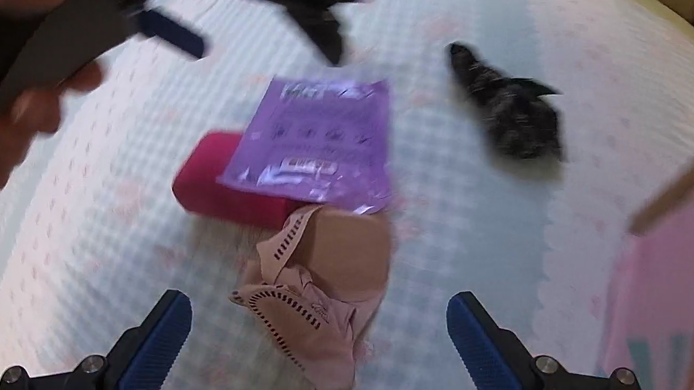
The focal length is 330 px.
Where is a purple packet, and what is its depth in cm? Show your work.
Pixel: (314, 141)
Endpoints: (238, 145), (387, 147)
Size in pixels = sqrt((387 - 238)^2 + (147 - 145)^2) = 149 px
True size: about 10.7 cm
Depth = focal length * true size / size in pixels = 330 * 10.7 / 149 = 23.7 cm
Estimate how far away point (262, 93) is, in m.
0.30
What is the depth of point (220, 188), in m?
0.21
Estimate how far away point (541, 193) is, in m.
0.20
